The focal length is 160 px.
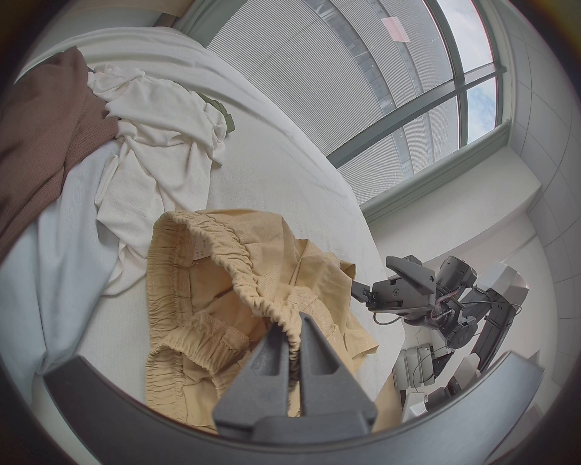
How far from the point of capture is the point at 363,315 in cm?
39.1

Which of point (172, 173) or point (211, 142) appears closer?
point (172, 173)

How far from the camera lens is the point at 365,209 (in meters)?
1.773

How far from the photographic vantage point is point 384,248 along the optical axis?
1.820m

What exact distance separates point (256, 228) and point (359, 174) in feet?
5.512

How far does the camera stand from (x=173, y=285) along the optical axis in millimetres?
113

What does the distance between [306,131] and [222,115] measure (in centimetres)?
117.7

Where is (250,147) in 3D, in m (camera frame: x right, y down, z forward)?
(-0.092, -0.194, 0.325)

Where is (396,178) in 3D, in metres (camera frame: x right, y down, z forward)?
(1.224, -0.630, 1.552)

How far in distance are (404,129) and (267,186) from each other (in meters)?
1.574

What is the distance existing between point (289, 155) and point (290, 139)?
0.166 meters

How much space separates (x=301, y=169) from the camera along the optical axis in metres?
0.519

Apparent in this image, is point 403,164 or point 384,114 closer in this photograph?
point 384,114

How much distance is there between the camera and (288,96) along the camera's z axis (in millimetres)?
912

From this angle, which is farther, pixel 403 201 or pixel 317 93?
pixel 403 201

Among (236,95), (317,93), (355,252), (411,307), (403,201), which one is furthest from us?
(403,201)

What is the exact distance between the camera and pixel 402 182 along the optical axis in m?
1.531

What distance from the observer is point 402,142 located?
118.5cm

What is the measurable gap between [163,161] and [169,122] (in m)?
0.051

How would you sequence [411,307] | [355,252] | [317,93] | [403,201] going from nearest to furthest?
[411,307]
[355,252]
[317,93]
[403,201]

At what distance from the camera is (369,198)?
180.7 cm

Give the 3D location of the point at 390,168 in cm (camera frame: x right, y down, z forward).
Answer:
(106.3, -69.3, 143.6)

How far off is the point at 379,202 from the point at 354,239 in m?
1.347
